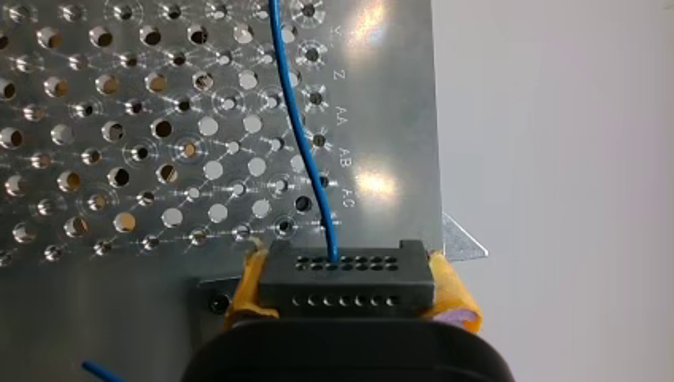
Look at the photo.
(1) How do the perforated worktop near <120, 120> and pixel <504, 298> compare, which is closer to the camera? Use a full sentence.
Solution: Between the perforated worktop near <120, 120> and pixel <504, 298>, the one more in the foreground is the perforated worktop near <120, 120>.
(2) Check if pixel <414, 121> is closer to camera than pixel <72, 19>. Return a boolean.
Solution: False
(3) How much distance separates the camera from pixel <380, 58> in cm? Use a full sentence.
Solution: The range from the camera to pixel <380, 58> is 23.3 cm.
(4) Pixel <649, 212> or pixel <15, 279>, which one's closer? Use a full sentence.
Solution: Out of pixel <15, 279> and pixel <649, 212>, closest to the camera is pixel <15, 279>.
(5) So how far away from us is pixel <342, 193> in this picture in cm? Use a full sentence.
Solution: Relative to the camera, pixel <342, 193> sits at a depth of 23.4 cm.
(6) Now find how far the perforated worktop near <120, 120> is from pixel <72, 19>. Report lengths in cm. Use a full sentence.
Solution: distance from pixel <72, 19> to the perforated worktop near <120, 120> is roughly 4.5 cm
